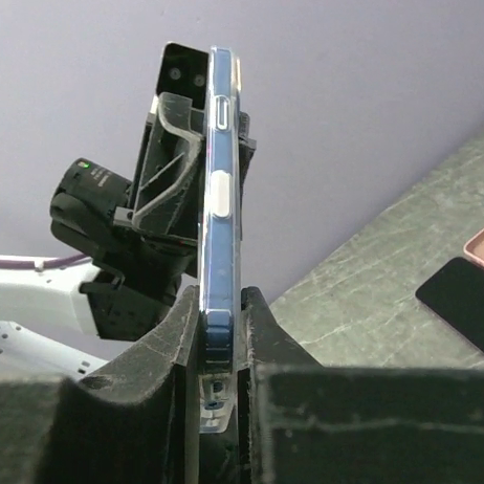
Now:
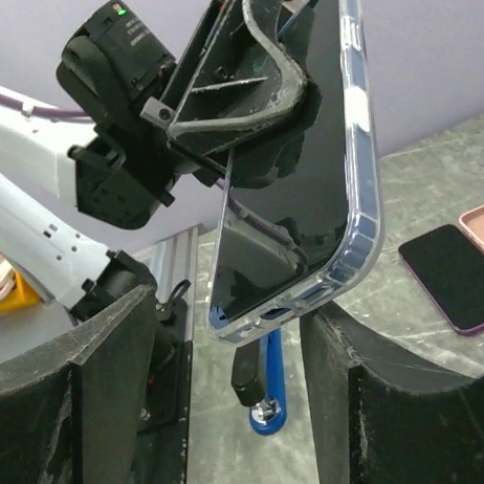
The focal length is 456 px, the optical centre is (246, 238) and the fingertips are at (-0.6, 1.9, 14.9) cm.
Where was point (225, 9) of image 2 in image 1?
[153, 127]
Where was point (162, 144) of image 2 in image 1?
[148, 250]
